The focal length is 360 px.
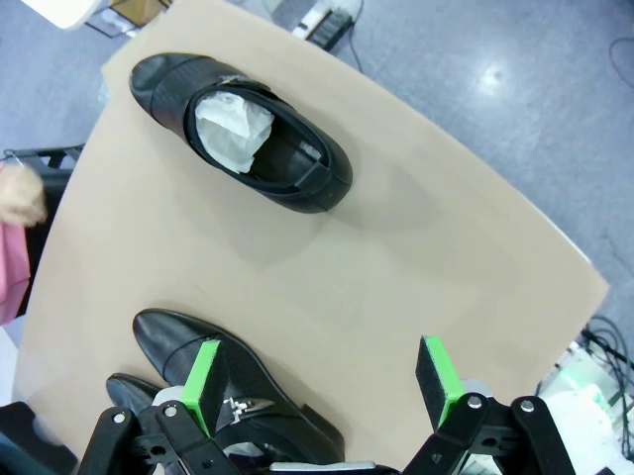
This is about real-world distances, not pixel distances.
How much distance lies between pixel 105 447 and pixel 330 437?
31.2 cm

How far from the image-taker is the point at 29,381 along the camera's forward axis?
0.458 metres

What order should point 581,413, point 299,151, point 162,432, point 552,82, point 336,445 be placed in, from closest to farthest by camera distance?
point 162,432
point 299,151
point 336,445
point 581,413
point 552,82

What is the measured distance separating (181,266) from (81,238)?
16.2 cm

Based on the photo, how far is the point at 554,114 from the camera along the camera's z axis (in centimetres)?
102.8

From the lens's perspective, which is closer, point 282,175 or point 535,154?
point 282,175

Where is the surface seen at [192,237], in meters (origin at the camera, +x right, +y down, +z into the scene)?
(-0.132, -0.008, 0.365)

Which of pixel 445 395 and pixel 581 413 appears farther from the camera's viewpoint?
pixel 581 413

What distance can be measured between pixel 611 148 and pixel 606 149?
27 mm

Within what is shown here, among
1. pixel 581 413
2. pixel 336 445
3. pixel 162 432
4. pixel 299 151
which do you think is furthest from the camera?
pixel 581 413

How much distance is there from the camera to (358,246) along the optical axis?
1.105 ft

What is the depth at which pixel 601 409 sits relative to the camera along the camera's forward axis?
0.357 metres

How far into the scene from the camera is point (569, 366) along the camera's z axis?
42.1 cm

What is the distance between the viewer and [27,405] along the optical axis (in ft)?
1.532

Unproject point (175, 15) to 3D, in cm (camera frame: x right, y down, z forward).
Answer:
(-16.8, -27.3, 34.2)

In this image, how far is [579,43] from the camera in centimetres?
96.2

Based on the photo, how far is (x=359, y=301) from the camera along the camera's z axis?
342 mm

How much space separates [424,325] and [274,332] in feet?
0.494

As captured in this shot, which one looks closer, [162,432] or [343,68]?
[162,432]

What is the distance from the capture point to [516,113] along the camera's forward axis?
3.481 feet

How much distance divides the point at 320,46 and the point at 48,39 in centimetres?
165.1

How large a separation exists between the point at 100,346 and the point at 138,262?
0.145 meters

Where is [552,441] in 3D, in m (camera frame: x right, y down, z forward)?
(0.059, 0.050, 0.067)
